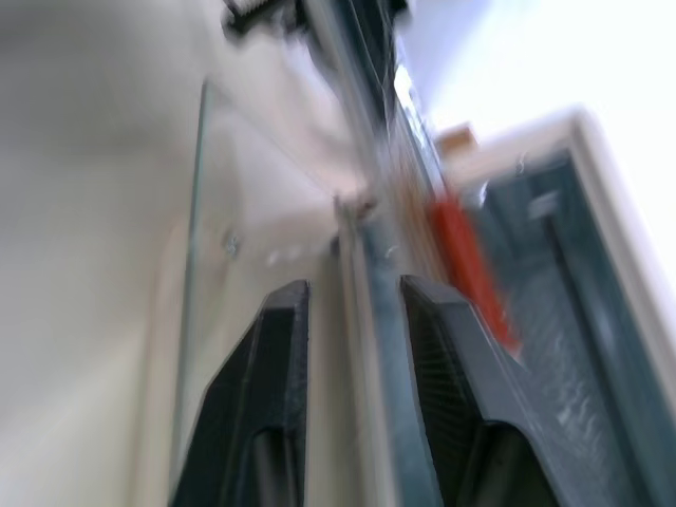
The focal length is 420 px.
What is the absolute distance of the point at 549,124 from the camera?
24.2 centimetres

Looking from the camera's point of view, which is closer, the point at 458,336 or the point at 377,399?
the point at 458,336

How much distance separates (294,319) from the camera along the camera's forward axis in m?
0.076

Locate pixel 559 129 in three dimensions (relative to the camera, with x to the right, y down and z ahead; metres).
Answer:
(0.130, -0.071, 0.238)

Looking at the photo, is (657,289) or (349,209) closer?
(657,289)

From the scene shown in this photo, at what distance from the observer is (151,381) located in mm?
181

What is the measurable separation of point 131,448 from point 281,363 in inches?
5.36

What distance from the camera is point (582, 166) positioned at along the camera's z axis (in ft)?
0.740

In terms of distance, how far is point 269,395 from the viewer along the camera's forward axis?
6.2 cm

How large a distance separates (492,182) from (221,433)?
0.251 meters

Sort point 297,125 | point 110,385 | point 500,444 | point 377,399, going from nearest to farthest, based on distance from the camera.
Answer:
point 500,444
point 110,385
point 377,399
point 297,125

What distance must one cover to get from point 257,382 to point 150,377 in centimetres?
14.0

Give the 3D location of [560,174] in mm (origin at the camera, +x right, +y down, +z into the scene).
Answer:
(135, -47, 246)

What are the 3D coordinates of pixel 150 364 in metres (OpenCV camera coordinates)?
(-0.081, 0.050, 0.184)

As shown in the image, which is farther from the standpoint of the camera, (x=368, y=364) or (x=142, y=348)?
(x=368, y=364)

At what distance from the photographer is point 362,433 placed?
0.250m

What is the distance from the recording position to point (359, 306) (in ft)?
0.908

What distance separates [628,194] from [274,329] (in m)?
0.214

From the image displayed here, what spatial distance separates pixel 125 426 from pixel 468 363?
0.509ft

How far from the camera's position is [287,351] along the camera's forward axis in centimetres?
6.9

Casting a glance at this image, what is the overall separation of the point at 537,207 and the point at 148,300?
249 millimetres

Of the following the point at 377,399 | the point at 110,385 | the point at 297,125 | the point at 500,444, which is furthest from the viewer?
the point at 297,125

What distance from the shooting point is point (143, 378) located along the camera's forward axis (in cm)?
17.9
